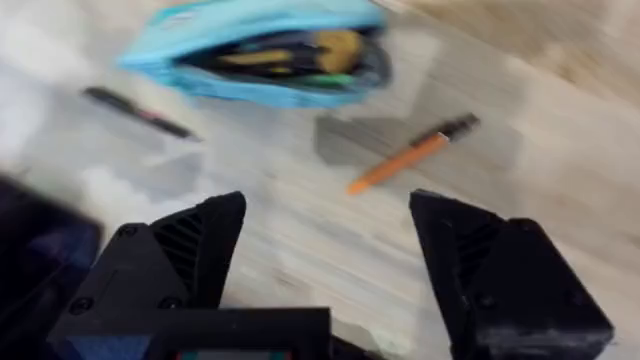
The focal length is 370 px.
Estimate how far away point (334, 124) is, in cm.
37.6
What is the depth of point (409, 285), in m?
0.43
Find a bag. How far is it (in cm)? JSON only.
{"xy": [198, 26], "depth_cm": 29.0}
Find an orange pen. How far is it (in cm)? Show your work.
Position in the image: (447, 133)
Edge pixels: (348, 191), (474, 116)
Apparent span = sqrt((474 - 348)^2 + (191 - 116)^2) = 147 px
Actual span: about 14.5 cm
Depth = focal length * actual span / apparent span = 370 * 14.5 / 147 = 36.5 cm
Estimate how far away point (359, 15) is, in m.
0.27
